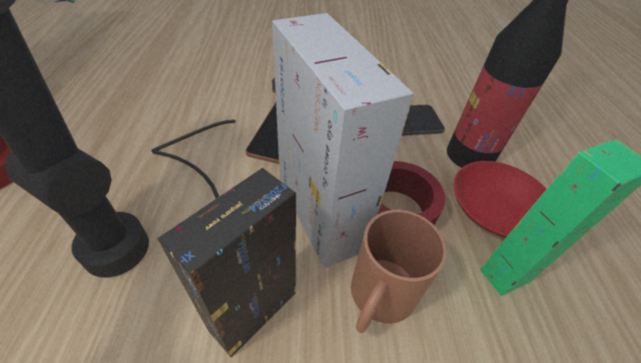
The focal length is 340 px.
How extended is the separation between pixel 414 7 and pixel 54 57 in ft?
2.891

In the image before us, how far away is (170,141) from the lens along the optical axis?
530 mm

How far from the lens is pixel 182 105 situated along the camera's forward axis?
1.970ft

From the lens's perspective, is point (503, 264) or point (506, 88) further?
point (506, 88)

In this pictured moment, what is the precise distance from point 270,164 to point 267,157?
1.1 cm

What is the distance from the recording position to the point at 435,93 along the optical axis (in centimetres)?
67.2

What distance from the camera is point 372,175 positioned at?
12.08 inches

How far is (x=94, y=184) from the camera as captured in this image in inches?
12.08

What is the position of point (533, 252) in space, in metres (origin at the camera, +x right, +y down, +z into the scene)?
(0.210, 0.070, 0.335)

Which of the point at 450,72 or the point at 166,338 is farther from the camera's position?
the point at 450,72

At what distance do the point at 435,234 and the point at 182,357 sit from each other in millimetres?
274

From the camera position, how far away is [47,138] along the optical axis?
0.865 ft

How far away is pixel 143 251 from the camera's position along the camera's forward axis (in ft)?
1.298

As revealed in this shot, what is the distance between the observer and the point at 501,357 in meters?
0.349

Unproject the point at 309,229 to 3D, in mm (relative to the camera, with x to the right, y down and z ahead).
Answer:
(-13, 58, 415)

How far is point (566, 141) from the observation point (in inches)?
23.38

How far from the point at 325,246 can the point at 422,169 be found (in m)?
0.179

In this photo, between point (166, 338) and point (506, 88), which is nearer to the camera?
point (166, 338)

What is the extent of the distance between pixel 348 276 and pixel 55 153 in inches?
12.08

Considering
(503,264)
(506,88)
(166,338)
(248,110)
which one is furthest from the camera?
(248,110)

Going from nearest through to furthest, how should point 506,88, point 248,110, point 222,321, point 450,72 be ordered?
point 222,321 < point 506,88 < point 248,110 < point 450,72

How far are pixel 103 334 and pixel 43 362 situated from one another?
52 mm

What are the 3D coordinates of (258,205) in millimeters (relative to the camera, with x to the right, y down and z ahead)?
(-44, 17, 241)
